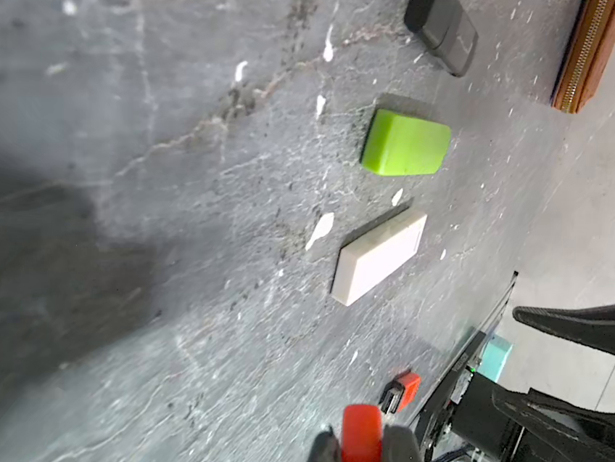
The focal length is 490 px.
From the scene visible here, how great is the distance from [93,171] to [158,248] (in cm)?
2.1

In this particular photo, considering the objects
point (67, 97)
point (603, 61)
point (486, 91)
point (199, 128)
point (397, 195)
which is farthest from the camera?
point (603, 61)

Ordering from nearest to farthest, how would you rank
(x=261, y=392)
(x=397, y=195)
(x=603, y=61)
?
(x=261, y=392), (x=397, y=195), (x=603, y=61)

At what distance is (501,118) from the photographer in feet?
0.908

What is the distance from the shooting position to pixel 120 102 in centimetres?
7.5

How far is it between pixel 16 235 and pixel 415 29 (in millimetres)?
106

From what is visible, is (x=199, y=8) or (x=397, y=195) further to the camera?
(x=397, y=195)

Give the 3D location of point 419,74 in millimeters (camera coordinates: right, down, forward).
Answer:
(38, -50, 157)

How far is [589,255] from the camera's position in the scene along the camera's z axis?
70.5 centimetres

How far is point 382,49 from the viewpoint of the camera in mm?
131

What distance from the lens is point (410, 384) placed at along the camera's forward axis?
31.7 cm

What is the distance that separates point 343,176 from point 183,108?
6.5 cm

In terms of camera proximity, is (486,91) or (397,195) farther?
(486,91)

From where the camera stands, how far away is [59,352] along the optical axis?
0.086 metres

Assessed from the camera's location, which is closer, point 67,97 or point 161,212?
point 67,97

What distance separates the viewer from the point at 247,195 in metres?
0.109

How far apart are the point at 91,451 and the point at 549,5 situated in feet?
0.993

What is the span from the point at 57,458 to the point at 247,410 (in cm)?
6.2

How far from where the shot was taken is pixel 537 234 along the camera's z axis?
2.429 ft

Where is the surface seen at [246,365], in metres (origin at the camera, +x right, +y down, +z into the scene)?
(-0.016, 0.033, 0.138)

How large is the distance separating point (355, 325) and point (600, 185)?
644 millimetres

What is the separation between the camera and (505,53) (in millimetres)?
232

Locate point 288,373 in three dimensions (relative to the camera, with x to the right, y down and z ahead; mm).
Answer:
(-5, 42, 164)
